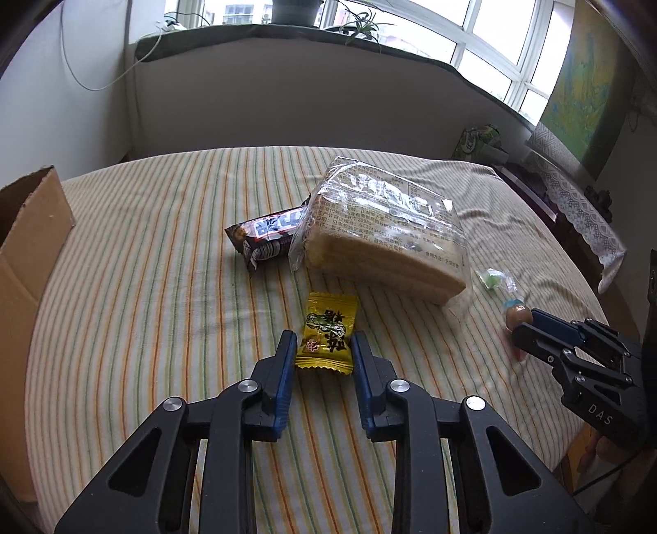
<question>If I'm looking through this camera, how far away is the spot at pixel (323, 259)?</question>
<answer>About 14 centimetres.</answer>
<question>Compute the norm of the vector from the spot at pixel (182, 292) to the spot at pixel (515, 371).</question>
<answer>About 23 centimetres.</answer>
<question>Check which of the spot at pixel (161, 371) and the spot at pixel (515, 371) is farther from the camera.</question>
<answer>The spot at pixel (515, 371).</answer>
<question>How far do you reckon the spot at pixel (253, 216) is from the spot at pixel (198, 384)?</question>
<answer>About 13 centimetres.</answer>
